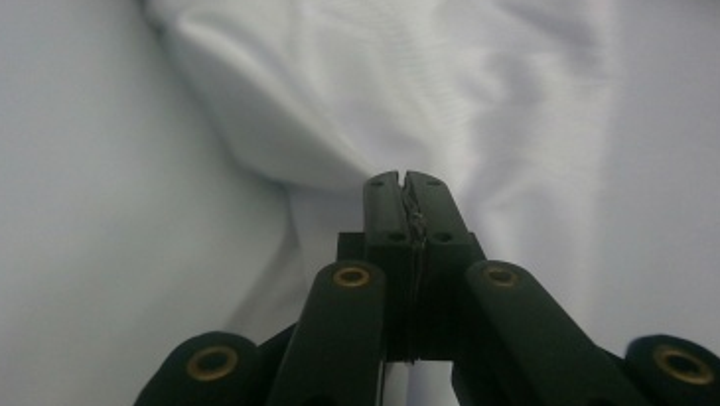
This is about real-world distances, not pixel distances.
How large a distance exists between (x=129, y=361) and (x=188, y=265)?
31 millimetres

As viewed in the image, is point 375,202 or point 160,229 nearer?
point 375,202

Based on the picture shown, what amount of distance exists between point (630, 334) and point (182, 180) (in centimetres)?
16.0

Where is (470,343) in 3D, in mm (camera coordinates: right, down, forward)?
(19, 24, 75)

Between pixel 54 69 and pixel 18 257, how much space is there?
6.9 centimetres

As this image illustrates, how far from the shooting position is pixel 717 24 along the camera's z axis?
221mm

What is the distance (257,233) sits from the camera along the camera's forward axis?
14.0cm

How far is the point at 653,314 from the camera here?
0.490ft

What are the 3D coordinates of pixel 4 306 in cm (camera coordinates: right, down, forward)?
(-10.0, 2.9, 12.1)

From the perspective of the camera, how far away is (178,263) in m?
0.13

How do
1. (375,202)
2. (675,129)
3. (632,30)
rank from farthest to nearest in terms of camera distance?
(632,30)
(675,129)
(375,202)

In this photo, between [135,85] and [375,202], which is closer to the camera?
[375,202]

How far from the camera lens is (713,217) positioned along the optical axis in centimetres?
17.0

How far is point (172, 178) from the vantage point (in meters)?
0.14

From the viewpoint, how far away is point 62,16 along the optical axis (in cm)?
16.1

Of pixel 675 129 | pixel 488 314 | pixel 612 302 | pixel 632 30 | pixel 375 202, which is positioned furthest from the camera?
pixel 632 30

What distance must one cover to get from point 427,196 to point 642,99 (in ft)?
0.48

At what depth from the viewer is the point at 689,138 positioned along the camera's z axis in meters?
0.19

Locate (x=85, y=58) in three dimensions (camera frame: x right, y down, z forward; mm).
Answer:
(-101, -53, 156)

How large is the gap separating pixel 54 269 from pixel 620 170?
204 millimetres

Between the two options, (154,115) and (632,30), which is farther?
(632,30)

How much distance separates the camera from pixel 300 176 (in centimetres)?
14.2

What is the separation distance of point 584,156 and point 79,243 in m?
0.18
